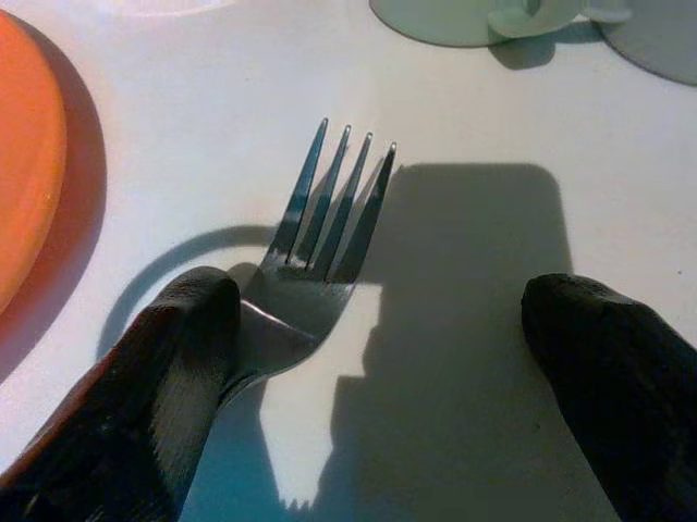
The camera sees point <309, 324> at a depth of 10.8 cm.
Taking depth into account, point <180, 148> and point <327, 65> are 5.9 cm apart.
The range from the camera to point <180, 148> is 14.0 cm.
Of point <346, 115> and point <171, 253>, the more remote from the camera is point <346, 115>.
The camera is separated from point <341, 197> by 12.6 cm.
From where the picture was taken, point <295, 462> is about 9.4 cm away.
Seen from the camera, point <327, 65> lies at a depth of 15.7 cm.
